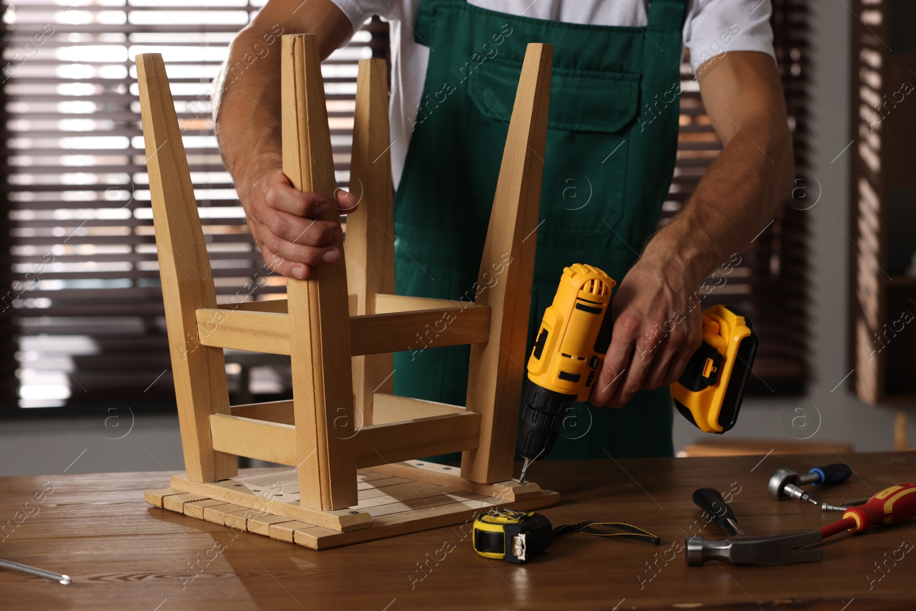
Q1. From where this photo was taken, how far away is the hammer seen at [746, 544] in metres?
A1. 0.999

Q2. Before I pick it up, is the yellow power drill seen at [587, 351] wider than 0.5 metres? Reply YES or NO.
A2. NO

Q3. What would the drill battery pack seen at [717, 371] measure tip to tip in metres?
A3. 0.114

